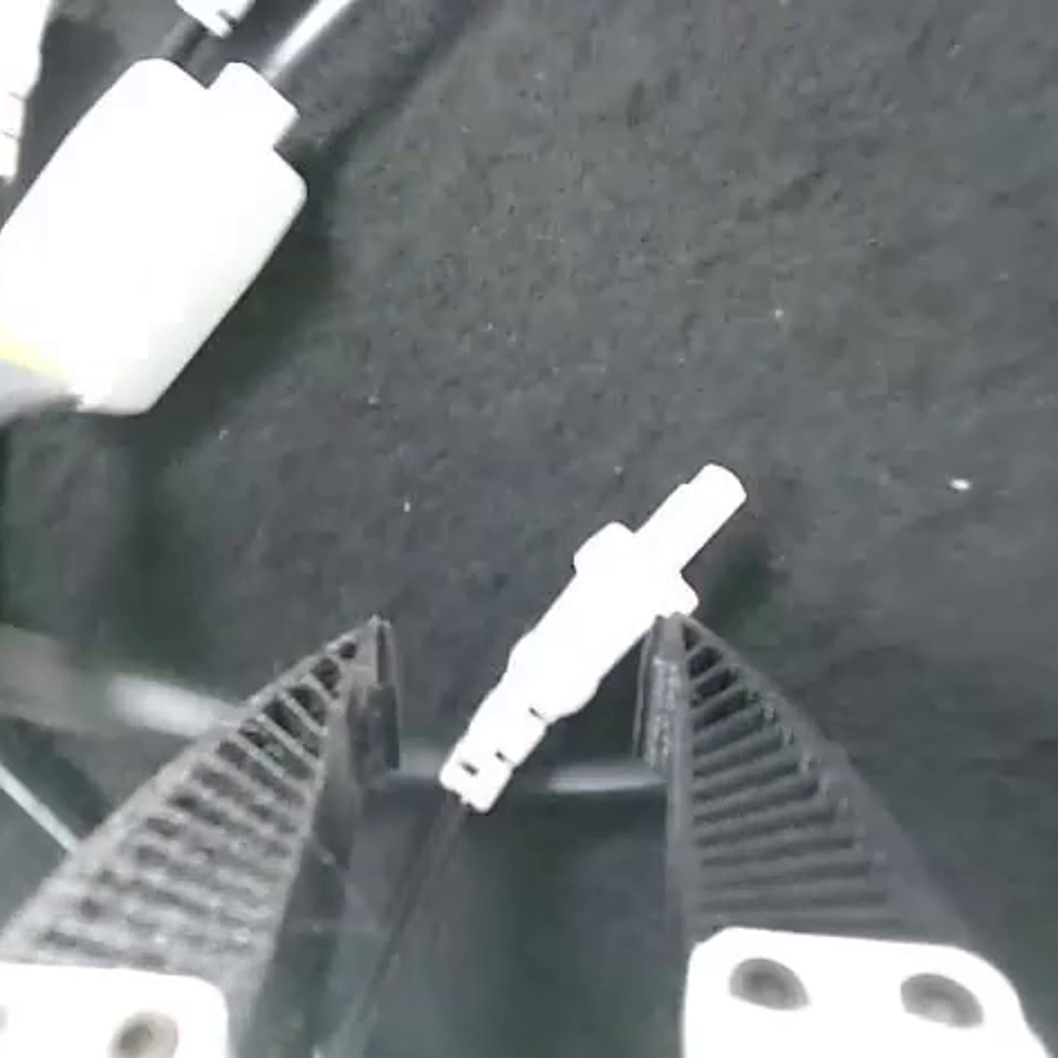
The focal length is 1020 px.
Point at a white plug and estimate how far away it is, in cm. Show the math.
Position in the image: (628, 583)
Edge pixels: (442, 769), (737, 480)
Span in the image = sqrt((737 - 442)^2 + (769 - 480)^2) = 413 px
Real span: about 5.5 cm
Distance from the camera = focal length * real span / span in the image = 1020 * 5.5 / 413 = 13.6 cm
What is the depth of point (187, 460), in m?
0.171
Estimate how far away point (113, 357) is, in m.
0.159
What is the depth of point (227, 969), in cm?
8.0
